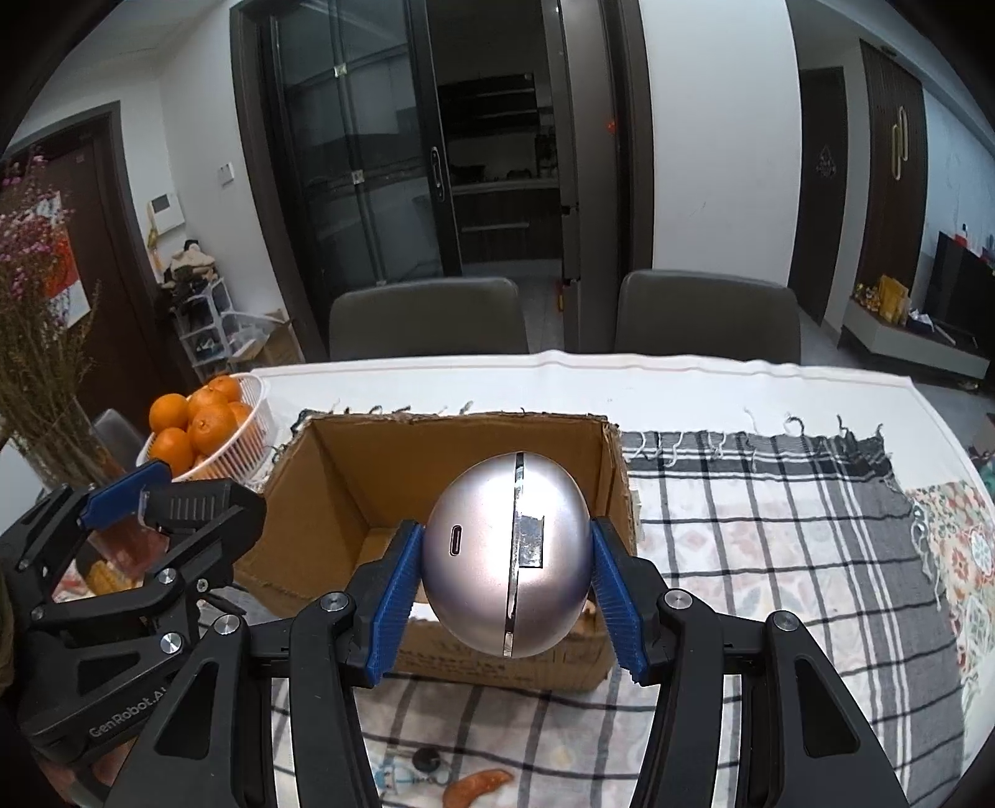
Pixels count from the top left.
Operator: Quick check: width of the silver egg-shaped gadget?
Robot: I'd estimate 1.9 inches.
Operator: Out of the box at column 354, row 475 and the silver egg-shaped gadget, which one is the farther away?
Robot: The box, I'd say.
